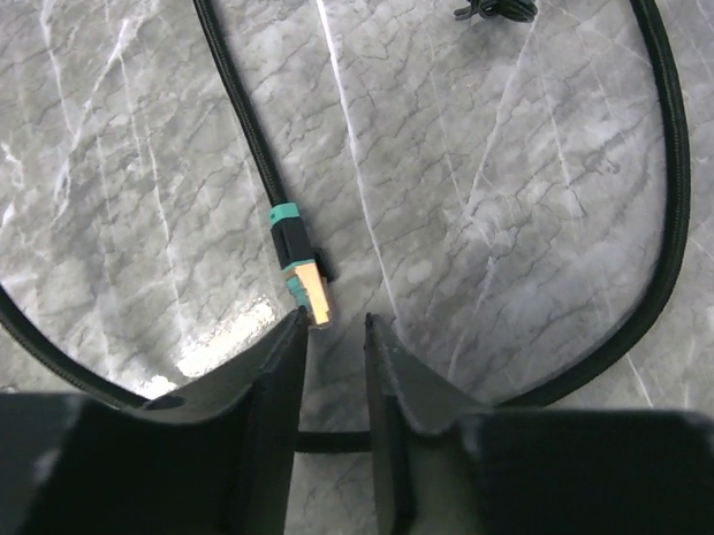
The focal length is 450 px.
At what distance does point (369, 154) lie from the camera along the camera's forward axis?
6.58 inches

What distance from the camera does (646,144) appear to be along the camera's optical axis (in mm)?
167

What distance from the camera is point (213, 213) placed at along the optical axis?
0.541ft

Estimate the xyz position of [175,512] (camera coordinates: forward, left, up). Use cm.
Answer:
(5.3, 2.2, -2.9)

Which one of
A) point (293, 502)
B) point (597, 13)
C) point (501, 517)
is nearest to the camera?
point (501, 517)

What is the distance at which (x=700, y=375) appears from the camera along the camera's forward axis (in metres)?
0.157

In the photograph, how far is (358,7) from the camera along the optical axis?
17.4 centimetres

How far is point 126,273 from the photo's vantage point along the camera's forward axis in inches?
6.40

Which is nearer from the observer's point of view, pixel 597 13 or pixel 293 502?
pixel 293 502

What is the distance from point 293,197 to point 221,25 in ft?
0.245

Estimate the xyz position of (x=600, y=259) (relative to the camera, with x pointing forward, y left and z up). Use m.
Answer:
(0.162, -0.088, 0.003)

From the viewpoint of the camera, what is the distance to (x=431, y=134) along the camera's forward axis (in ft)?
0.551

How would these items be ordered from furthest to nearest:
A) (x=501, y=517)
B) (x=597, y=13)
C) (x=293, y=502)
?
(x=597, y=13), (x=293, y=502), (x=501, y=517)

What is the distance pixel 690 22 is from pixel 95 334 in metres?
0.252

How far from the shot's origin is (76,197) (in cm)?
16.6

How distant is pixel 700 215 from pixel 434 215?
0.319ft

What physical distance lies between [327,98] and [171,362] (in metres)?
0.113

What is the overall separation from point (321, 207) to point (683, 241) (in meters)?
0.130

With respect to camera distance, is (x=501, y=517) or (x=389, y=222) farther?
(x=389, y=222)

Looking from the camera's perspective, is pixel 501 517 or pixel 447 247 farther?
pixel 447 247

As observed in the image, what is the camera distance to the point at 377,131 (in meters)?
0.168

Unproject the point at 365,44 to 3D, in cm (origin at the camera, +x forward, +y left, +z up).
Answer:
(17.2, -0.3, 8.6)
